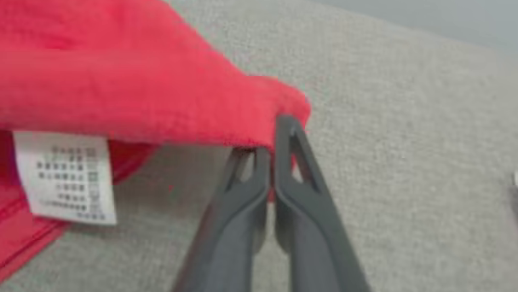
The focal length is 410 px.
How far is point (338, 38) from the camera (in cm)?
24.0
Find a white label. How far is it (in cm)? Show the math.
Position in the image: (65, 177)
Endpoints: (18, 175), (112, 181)
Size in the image = sqrt((112 - 18)**2 + (181 - 175)**2) = 94 px
Real size ~ 2.7 cm
Depth = focal length * real size / size in the image = 410 * 2.7 / 94 = 11.8 cm
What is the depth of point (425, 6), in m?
0.552
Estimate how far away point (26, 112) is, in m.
0.104
